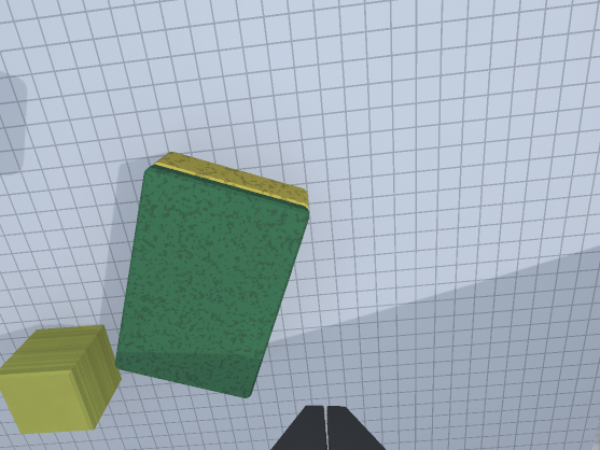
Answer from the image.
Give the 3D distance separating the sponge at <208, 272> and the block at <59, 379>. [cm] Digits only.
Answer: 7.7
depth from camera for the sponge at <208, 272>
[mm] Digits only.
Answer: 150
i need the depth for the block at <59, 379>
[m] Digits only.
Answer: 0.162
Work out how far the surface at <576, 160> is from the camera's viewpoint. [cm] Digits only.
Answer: 16.4
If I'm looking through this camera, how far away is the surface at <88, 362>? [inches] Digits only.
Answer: 6.9
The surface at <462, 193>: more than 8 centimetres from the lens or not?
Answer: yep
